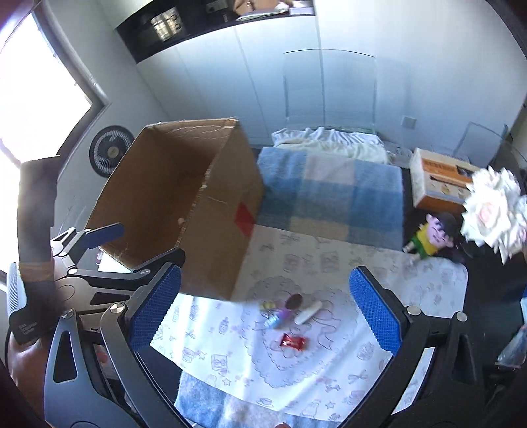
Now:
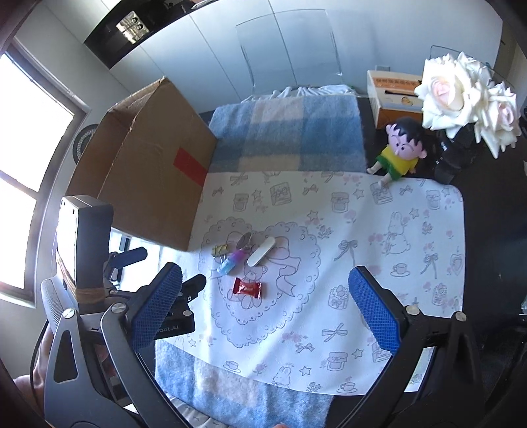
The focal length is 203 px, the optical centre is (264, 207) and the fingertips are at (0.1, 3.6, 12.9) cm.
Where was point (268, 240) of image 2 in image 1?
[316, 303]
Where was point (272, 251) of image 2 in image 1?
[317, 313]
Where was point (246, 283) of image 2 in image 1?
[291, 338]
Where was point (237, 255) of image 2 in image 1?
[285, 313]
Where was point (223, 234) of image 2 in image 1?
[271, 291]
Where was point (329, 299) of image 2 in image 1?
[358, 353]
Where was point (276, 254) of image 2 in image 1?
[320, 315]
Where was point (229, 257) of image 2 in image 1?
[276, 313]
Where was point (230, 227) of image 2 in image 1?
[278, 285]
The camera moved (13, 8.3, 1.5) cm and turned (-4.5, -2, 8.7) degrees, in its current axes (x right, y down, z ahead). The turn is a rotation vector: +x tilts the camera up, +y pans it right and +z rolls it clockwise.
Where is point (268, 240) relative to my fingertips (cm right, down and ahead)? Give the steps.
In image 1: (316, 303)
Lens distortion: too large to triangulate
Depth by eye ≈ 34.3 cm
Right of the camera = (x - centre x) × depth / focal length = (268 - 264) × 34.3 / 203 = 0.7 cm
Down from the camera = (y - centre y) × depth / focal length = (240 - 207) × 34.3 / 203 = 5.6 cm
Offset = (right, down, depth) - fingertips = (0.7, 5.6, 34.3) - (0.1, 3.6, 12.9) = (0.6, 2.0, 21.4) cm
Between the fingers? no
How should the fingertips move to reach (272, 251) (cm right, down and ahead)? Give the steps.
In image 1: (317, 313)
Lens distortion: too large to triangulate
Depth by eye ≈ 34.2 cm
Right of the camera ≈ 1.2 cm
Down from the camera ≈ 7.5 cm
Offset = (right, down, depth) - fingertips = (1.2, 7.5, 34.2) - (0.1, 3.6, 12.9) = (1.1, 3.9, 21.3) cm
Between the fingers? no
